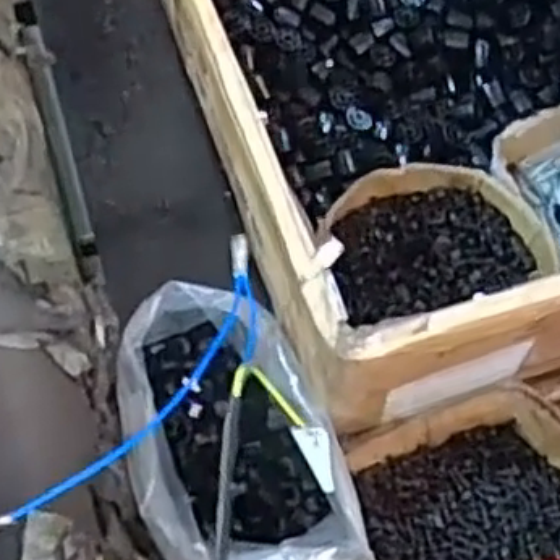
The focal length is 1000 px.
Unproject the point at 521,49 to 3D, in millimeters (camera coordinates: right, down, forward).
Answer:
(197, -187, 793)

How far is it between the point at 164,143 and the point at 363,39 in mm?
188

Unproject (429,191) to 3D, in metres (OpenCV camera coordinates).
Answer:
(0.109, -0.064, 0.724)

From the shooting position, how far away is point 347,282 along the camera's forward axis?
711 millimetres

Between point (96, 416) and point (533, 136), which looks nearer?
point (96, 416)

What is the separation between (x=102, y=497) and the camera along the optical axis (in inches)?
23.99

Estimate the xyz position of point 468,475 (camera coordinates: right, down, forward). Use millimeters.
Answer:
(132, 135, 707)

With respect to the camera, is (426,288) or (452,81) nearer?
(426,288)

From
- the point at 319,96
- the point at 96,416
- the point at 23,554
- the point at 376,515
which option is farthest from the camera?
the point at 319,96

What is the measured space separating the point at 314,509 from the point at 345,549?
4.5 cm

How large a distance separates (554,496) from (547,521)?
0.019 meters

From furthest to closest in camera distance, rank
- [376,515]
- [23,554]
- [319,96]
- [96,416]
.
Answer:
[319,96] → [376,515] → [96,416] → [23,554]

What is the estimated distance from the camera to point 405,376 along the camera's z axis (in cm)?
60.8

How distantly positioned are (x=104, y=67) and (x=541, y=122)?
1.208 ft

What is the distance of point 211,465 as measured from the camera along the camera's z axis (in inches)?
27.09

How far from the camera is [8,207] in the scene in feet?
1.937

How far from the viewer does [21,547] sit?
0.510 metres

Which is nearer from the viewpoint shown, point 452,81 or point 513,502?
point 513,502

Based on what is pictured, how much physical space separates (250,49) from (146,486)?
350mm

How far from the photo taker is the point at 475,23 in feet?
2.653

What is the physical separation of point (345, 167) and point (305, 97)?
0.079 metres

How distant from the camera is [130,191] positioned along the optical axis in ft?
2.701

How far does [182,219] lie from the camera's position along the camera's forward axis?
82.7cm
